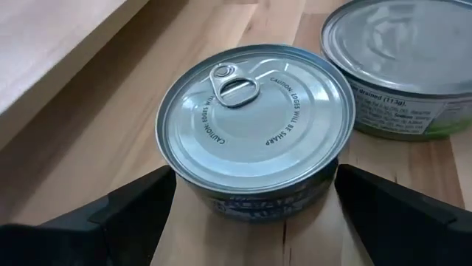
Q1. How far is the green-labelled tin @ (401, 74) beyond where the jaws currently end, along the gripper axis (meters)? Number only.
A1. 0.008

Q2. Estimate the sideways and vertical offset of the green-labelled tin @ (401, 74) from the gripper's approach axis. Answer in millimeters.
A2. right by 60; up by 45

